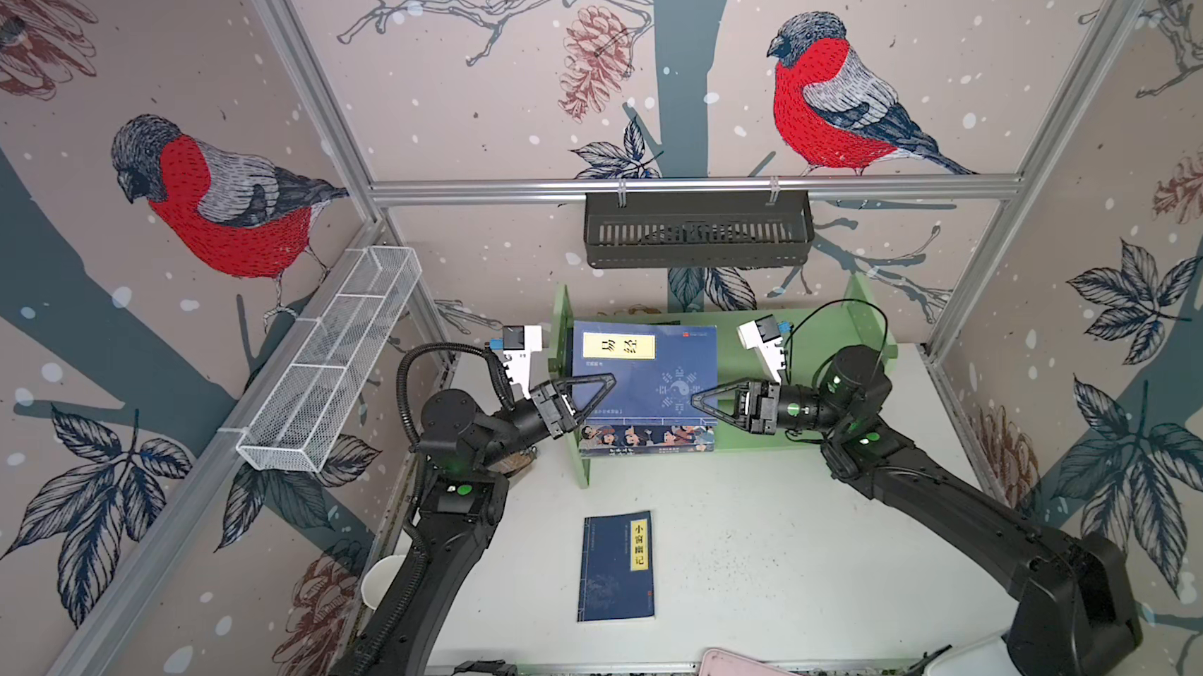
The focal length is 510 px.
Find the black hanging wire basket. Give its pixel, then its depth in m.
(625, 229), 0.953 m
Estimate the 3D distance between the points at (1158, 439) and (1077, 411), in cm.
14.1
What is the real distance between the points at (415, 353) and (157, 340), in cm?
30.7
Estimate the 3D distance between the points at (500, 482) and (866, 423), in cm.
43.8
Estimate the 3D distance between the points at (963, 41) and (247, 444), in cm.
116.4
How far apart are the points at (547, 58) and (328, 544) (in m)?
0.868
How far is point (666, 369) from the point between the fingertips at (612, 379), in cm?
7.1
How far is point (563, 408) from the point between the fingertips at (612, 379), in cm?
7.7
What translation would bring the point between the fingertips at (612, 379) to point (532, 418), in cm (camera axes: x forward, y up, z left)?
-5.0, -4.7, 8.9
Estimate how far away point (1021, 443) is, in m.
0.966
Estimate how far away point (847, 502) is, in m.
0.973
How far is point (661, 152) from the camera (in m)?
0.924
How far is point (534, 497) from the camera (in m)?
0.988
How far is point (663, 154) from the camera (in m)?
0.931
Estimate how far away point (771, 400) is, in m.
0.611
